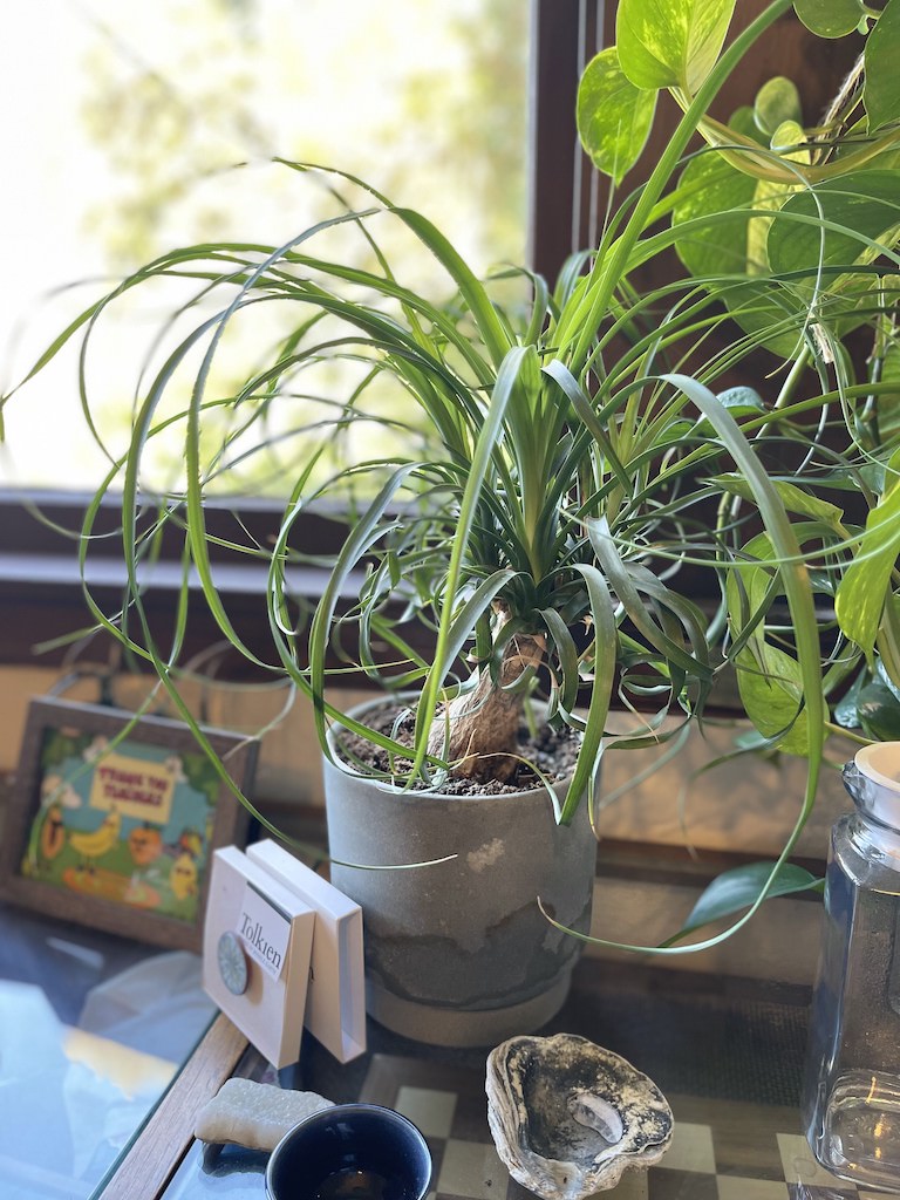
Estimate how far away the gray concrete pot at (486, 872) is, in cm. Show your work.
Edges: (334, 725), (544, 1025)
True size ≈ 23.0 cm
Apparent size = √((544 - 334)² + (1025 - 725)²) = 366 px
Focal length ≈ 1000 px
Depth = focal length · true size / apparent size = 1000 · 23.0 / 366 = 62.8 cm
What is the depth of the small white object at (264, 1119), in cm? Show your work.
Edges: (194, 1136), (334, 1103)
True size ≈ 8.8 cm
Apparent size = √((334 - 194)² + (1136 - 1103)²) = 144 px
Depth = focal length · true size / apparent size = 1000 · 8.8 / 144 = 61.1 cm
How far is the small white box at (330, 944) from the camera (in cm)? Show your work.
Edges: (269, 839), (347, 1064)
True size ≈ 15.4 cm
Apparent size = √((347 - 269)² + (1064 - 839)²) = 238 px
Depth = focal length · true size / apparent size = 1000 · 15.4 / 238 = 64.7 cm
